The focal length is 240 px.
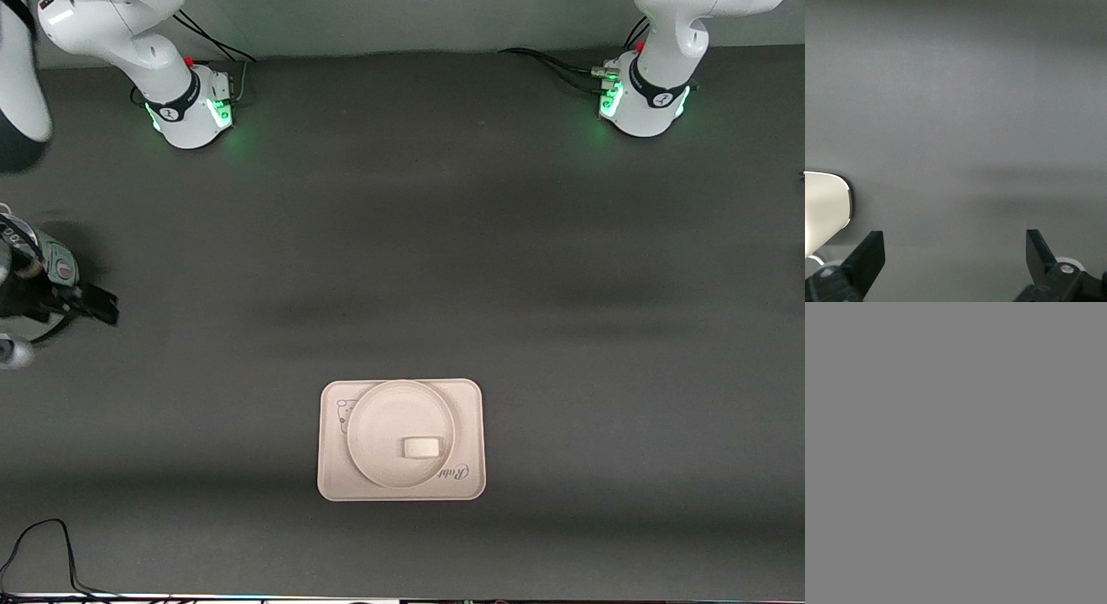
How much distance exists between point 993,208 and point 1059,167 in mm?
175

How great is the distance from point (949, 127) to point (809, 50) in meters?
0.336

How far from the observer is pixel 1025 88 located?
51.1 cm

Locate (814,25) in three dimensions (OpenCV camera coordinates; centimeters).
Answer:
(-29.3, -26.1, 52.6)

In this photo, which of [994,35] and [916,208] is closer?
[994,35]

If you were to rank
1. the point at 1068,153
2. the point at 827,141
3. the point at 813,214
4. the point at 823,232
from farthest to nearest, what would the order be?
the point at 827,141, the point at 1068,153, the point at 823,232, the point at 813,214

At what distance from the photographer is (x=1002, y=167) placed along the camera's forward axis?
0.542 meters

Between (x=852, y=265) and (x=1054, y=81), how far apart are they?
1.660 ft

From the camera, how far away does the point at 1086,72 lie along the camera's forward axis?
1.626 ft

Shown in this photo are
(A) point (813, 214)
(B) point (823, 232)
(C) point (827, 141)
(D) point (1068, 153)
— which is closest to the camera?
(A) point (813, 214)

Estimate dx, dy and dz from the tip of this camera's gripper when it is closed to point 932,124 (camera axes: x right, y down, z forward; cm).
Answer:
(-5.1, -12.2, 37.5)

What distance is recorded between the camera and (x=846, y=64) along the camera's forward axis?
53.3cm

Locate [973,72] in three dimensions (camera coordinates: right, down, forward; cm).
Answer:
(3.7, -16.7, 51.5)

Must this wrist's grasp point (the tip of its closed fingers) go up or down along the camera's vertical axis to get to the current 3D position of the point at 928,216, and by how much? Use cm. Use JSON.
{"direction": "down", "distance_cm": 8.8}

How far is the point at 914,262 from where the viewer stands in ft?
1.956

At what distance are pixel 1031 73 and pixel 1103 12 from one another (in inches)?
7.27

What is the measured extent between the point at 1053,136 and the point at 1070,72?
5.47 inches

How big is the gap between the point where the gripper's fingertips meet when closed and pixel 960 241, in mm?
442

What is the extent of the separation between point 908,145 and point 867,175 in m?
0.119

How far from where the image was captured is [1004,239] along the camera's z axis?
22.41 inches

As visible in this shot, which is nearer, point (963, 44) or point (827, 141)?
point (963, 44)

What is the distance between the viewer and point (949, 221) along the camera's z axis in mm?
572

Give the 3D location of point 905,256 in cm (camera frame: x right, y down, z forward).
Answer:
(-12.2, 25.6, 59.6)

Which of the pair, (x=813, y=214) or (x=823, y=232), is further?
(x=823, y=232)

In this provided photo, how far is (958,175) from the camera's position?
55.3 cm

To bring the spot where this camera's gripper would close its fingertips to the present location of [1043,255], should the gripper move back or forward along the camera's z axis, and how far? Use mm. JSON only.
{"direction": "back", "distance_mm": 49}

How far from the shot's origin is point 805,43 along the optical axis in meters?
0.533
